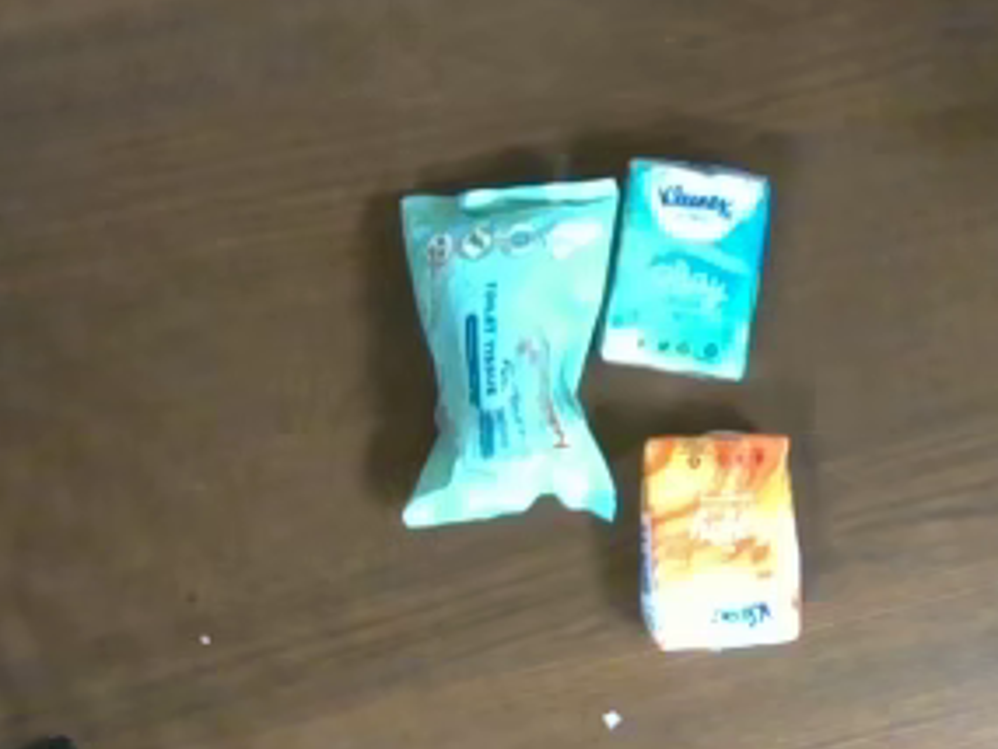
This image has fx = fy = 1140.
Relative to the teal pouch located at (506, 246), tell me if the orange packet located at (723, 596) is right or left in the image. right
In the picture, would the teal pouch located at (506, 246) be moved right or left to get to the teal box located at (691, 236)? right
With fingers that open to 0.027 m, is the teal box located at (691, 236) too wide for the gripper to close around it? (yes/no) Yes.
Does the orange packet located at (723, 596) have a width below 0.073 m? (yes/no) Yes.
